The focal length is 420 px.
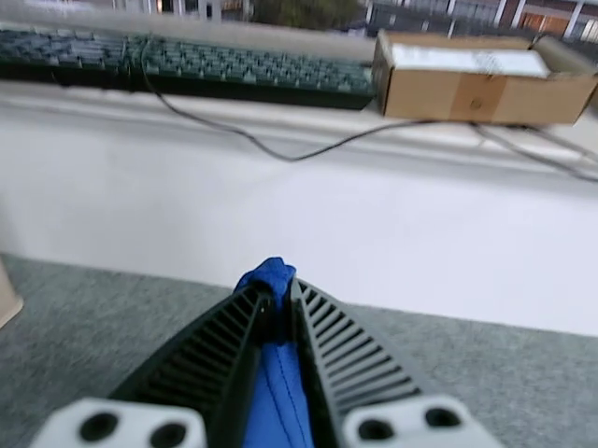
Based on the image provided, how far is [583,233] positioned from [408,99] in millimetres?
261

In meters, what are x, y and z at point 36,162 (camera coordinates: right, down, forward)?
(-0.288, -0.064, 0.482)

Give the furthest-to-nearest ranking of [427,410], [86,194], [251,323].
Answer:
1. [86,194]
2. [251,323]
3. [427,410]

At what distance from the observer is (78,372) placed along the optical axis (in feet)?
1.45

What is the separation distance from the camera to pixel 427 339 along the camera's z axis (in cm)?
53.0

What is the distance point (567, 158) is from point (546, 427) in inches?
11.39

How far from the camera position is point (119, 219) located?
52.0cm

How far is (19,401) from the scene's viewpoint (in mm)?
410

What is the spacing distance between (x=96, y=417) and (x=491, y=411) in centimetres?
49.9

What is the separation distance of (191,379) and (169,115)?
0.38 metres

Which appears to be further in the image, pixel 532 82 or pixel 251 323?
pixel 532 82

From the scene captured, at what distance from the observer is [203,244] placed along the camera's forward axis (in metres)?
0.53

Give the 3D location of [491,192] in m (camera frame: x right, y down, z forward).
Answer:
(0.213, -0.029, 0.457)

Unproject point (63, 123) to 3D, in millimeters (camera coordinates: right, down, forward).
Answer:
(-241, -101, 450)

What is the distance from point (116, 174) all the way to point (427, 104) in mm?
341

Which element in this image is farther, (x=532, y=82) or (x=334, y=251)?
(x=334, y=251)

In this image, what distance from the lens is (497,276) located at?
0.53 meters

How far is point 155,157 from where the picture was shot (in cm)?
46.6

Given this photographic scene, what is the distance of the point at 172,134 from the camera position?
0.45 metres

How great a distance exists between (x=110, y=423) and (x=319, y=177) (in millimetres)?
403

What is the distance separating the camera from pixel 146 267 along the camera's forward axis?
0.56 metres

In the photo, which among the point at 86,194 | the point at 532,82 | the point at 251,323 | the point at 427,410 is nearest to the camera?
the point at 427,410

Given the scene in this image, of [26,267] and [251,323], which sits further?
[26,267]
